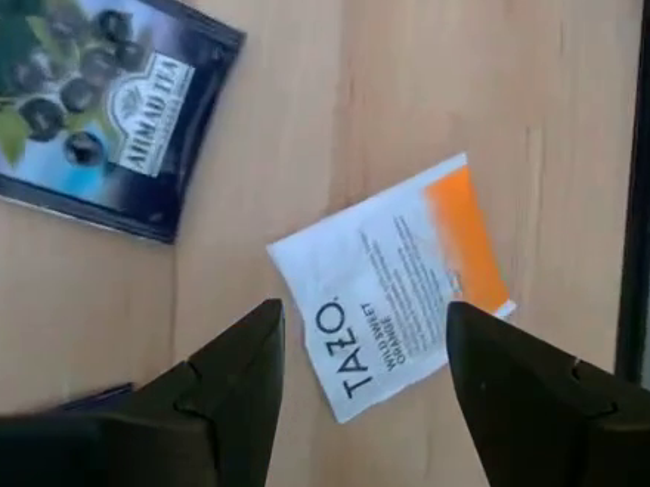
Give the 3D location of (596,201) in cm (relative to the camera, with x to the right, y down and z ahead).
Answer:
(12.0, -1.9, 21.0)

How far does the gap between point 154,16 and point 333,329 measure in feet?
0.34

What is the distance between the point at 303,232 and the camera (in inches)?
5.85

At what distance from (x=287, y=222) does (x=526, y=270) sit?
0.11 m

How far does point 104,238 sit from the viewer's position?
0.13 metres

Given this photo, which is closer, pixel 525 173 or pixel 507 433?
pixel 507 433

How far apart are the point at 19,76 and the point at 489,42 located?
154 millimetres

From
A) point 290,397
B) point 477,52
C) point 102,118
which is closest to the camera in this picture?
point 102,118

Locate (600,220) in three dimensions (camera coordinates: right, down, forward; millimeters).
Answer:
(123, -10, 212)

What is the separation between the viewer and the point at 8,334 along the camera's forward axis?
120 mm

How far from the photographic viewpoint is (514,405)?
74 millimetres

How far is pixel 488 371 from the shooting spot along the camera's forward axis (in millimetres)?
83

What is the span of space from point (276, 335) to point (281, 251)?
56 millimetres

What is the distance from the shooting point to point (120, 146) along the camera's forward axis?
0.412 ft

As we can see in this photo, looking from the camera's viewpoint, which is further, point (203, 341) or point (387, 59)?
point (387, 59)

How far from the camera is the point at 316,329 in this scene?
0.502 feet

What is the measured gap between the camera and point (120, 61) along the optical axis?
4.90 inches

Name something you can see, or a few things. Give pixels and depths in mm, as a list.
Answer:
- dark tea packet [34, 99]: 117 mm
